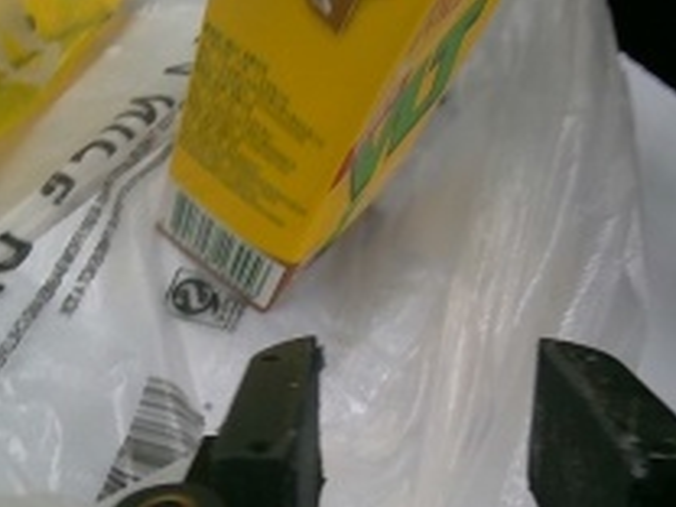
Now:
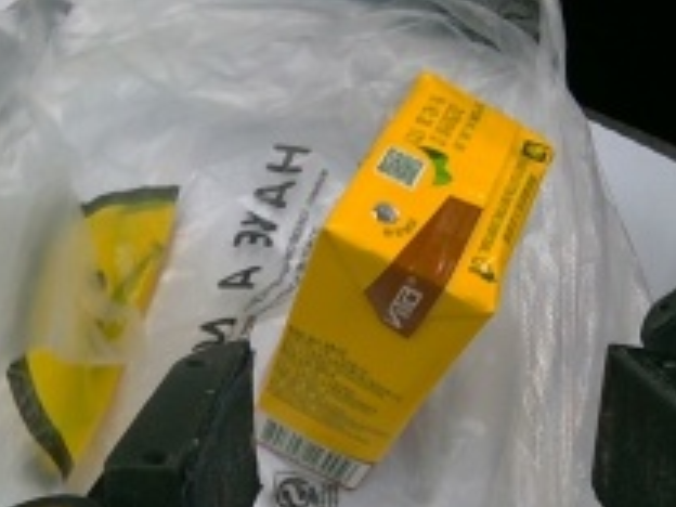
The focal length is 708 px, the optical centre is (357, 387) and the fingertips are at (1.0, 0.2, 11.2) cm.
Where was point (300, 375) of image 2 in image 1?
[214, 109]
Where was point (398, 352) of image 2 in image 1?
[325, 65]
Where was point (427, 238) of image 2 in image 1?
out of view
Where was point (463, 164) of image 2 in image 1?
out of view
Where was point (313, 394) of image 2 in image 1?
[226, 142]
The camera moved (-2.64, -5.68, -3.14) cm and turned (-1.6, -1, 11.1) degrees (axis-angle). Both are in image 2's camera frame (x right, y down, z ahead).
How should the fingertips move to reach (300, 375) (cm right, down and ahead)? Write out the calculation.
Match in image 1: (214, 109)
Lens distortion: small
With the camera's turn undone = (214, 109) rotated by (1.6, 1, -11.1) degrees = (172, 119)
Disparity in y = 119 - 375 = -256 px
Pixels from centre = 119 - 387 = -268 px
Depth = (focal length * move down - pixels from centre * move ahead) / disparity = (708 * (-5.68) - (-268) * (-3.14)) / (-256) = (-4021.44 - 841.52) / (-256) = -4862.96 / (-256) = 19.0 cm
Right of the camera = (x - centre x) * depth / focal length = (300 - 357) * 19.0 / 708 = -1.5 cm
Down from the camera = (y - centre y) * depth / focal length = (375 - 387) * 19.0 / 708 = -0.3 cm
Offset = (right, down, depth) - fingertips = (-1.5, -0.3, 19.0) - (1.0, 0.2, 11.2) = (-2.5, -0.5, 7.8) cm
If I closed now, would that point be between the fingertips? no
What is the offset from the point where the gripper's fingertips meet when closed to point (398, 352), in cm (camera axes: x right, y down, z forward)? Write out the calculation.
Match in image 1: (325, 65)
Lens distortion: small
With the camera's turn undone = (325, 65) rotated by (1.6, 1, -11.1) degrees = (273, 53)
Disparity in y = 53 - 352 = -299 px
Pixels from centre = 53 - 387 = -334 px
Depth = (focal length * move down - pixels from centre * move ahead) / disparity = (708 * (-5.68) - (-334) * (-3.14)) / (-299) = (-4021.44 - 1048.76) / (-299) = -5070.2 / (-299) = 17.0 cm
Right of the camera = (x - centre x) * depth / focal length = (398 - 357) * 17.0 / 708 = 1.0 cm
Down from the camera = (y - centre y) * depth / focal length = (352 - 387) * 17.0 / 708 = -0.8 cm
Offset = (right, down, depth) - fingertips = (1.0, -0.8, 17.0) - (1.0, 0.2, 11.2) = (0.0, -1.0, 5.8) cm
If I closed now, would that point be between the fingertips? no
